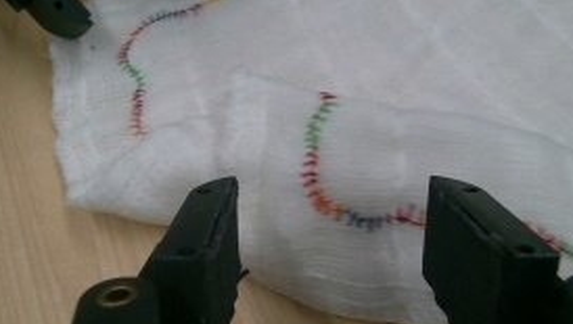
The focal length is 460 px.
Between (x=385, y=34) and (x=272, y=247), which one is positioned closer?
(x=272, y=247)

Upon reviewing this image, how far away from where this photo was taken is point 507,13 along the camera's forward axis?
0.643 ft

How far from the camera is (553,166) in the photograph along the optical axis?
0.488ft

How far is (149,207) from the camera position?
0.463ft

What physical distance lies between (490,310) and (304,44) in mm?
140

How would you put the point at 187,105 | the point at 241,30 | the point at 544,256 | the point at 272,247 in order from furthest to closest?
the point at 241,30
the point at 187,105
the point at 272,247
the point at 544,256

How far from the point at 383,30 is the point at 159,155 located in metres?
0.108

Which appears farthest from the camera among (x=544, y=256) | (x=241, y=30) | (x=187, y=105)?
(x=241, y=30)

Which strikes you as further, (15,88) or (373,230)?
(15,88)

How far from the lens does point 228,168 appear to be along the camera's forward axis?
0.141m

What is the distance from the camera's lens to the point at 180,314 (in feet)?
0.225

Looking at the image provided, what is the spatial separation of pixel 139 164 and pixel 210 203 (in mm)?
63

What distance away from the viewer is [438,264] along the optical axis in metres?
0.090

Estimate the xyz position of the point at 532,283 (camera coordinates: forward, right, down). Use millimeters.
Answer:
(66, 37, 18)

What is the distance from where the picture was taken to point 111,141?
0.164 m

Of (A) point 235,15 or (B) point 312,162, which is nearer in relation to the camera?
(B) point 312,162

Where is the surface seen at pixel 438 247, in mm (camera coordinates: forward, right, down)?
(90, 30, 17)

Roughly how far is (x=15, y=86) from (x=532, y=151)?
191 millimetres

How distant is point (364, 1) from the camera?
0.202 m

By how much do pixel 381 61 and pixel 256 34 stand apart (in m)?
0.053

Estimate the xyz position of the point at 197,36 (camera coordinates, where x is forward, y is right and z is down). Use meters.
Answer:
(0.192, -0.037, -0.052)

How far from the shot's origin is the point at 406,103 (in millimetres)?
169

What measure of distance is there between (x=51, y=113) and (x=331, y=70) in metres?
0.107
